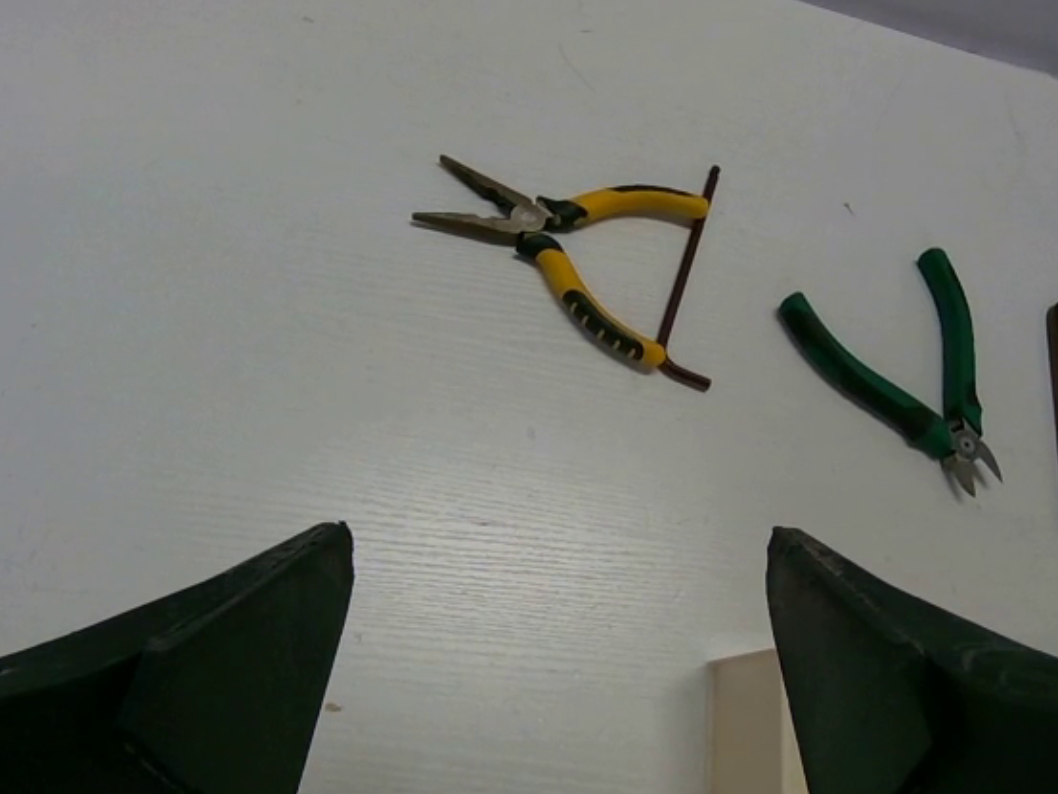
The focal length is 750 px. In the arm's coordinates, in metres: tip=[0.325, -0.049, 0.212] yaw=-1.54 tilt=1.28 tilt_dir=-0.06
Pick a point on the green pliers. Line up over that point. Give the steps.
Green pliers: at (951, 441)
Going straight down, the gripper lands at: (451, 659)
Offset right in the picture ≈ 0.265 m
Offset up in the picture ≈ 0.123 m
Picture right, in the arm's axes = (cos(yaw), sin(yaw)) = (cos(-1.54), sin(-1.54)) = (0.031, -1.000)
Picture up, in the arm's axes = (-sin(yaw), cos(yaw)) = (1.000, 0.031)
Move = offset right × picture right + offset up × picture up = 0.265 × (0.031, -1.000) + 0.123 × (1.000, 0.031) = (0.131, -0.261) m
Target = tip + move = (0.325, -0.049) + (0.131, -0.261) = (0.456, -0.310) m
Length of the move = √(0.131² + (-0.261)²) = 0.292 m
Lined up to begin with (within 0.02 m)? 0.292 ≥ 0.02, so no
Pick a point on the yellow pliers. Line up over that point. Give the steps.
Yellow pliers: at (527, 220)
Going straight down, the gripper lands at: (451, 659)
Offset right in the picture ≈ 0.023 m
Offset up in the picture ≈ 0.226 m
Picture right, in the arm's axes = (cos(yaw), sin(yaw)) = (cos(-1.54), sin(-1.54)) = (0.031, -1.000)
Picture up, in the arm's axes = (-sin(yaw), cos(yaw)) = (1.000, 0.031)
Move = offset right × picture right + offset up × picture up = 0.023 × (0.031, -1.000) + 0.226 × (1.000, 0.031) = (0.227, -0.016) m
Target = tip + move = (0.325, -0.049) + (0.227, -0.016) = (0.552, -0.065) m
Length of the move = √(0.227² + (-0.016)²) = 0.228 m
Lined up to begin with (within 0.02 m)? 0.228 ≥ 0.02, so no
